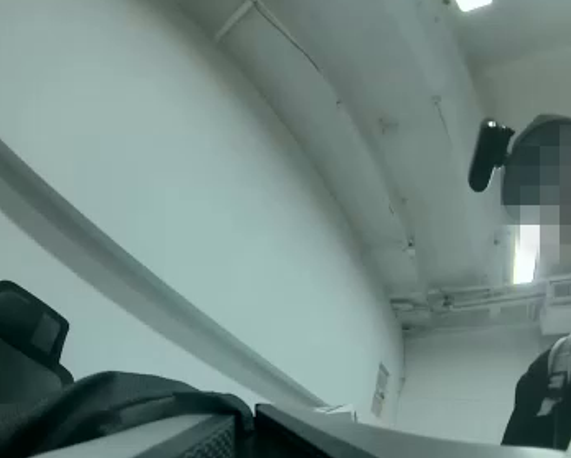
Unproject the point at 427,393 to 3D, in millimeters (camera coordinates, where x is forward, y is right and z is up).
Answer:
(2408, 1785, -1806)

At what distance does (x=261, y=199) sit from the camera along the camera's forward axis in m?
1.440

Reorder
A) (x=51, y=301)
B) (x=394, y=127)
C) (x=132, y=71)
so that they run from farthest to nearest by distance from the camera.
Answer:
(x=394, y=127)
(x=132, y=71)
(x=51, y=301)

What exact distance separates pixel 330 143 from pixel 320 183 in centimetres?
33.0

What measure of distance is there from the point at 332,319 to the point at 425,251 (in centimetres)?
113.8

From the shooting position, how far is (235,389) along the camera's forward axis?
1.110 m

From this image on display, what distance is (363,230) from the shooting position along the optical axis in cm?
222.4

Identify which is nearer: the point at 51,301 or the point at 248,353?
the point at 51,301

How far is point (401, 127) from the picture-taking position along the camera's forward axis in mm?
1630

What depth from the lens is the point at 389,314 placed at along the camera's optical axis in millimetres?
2596

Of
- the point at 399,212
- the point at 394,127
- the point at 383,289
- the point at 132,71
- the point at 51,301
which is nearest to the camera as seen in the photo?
the point at 51,301

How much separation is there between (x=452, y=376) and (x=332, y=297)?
83.46 inches

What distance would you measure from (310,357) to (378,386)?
122.0 cm

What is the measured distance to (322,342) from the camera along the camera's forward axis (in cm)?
154.0

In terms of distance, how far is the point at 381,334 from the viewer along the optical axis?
232.5 centimetres

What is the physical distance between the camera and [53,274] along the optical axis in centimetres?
67.1

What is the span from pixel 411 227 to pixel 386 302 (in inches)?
37.45

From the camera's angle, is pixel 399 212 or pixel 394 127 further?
pixel 399 212

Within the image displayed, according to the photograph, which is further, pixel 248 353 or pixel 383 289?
pixel 383 289

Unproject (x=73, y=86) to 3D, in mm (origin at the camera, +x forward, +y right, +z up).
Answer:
(798, -845, 677)

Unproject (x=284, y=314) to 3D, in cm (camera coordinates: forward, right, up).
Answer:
(133.8, 0.5, -47.4)

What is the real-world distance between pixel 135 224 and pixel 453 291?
2.816 m

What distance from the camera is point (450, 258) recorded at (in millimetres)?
2138
